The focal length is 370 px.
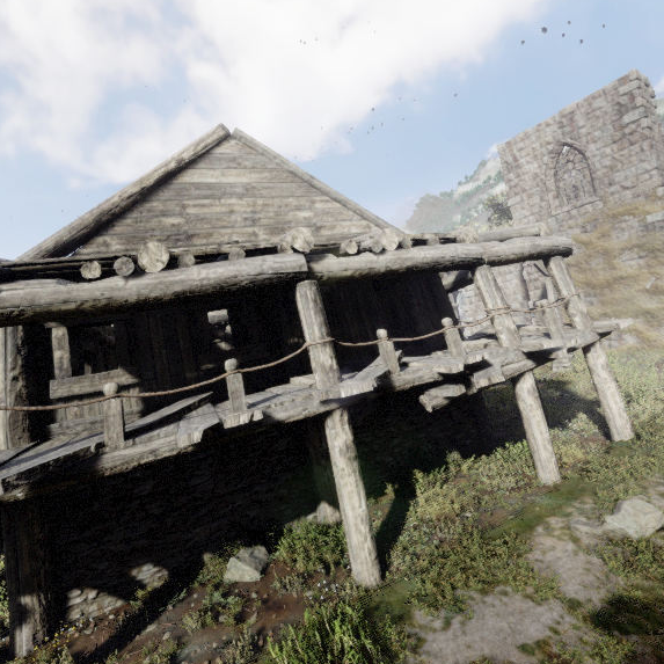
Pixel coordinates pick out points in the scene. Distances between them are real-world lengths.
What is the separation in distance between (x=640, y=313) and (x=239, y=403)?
57.6 ft

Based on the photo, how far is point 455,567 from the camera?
5272 millimetres

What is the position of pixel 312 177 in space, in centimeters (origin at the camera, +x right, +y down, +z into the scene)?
(-49, -388, 916)

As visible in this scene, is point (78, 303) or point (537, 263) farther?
point (537, 263)

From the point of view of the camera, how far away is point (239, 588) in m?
6.18

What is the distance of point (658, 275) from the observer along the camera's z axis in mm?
14637

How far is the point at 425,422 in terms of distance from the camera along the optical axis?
910cm

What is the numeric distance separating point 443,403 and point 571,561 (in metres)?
2.71

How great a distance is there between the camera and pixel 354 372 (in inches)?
326

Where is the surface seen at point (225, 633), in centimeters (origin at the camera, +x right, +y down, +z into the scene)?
(-145, 409, 525)

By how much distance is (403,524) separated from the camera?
7.06 meters

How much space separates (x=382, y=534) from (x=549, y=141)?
61.8ft

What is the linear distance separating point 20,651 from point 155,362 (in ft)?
14.6

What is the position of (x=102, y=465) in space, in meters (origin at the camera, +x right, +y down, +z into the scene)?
(-2.73, 1.58, 4.54)

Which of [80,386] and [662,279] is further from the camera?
[662,279]

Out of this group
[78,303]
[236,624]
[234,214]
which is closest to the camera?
[78,303]

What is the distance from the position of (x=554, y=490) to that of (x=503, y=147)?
18093mm

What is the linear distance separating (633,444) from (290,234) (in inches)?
332

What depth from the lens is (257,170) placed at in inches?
343

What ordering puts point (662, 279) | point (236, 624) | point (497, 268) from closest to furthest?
point (236, 624) < point (662, 279) < point (497, 268)

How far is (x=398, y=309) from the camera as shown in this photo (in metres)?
11.8

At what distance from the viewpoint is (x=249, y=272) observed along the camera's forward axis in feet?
18.9

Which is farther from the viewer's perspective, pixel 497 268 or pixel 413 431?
pixel 497 268
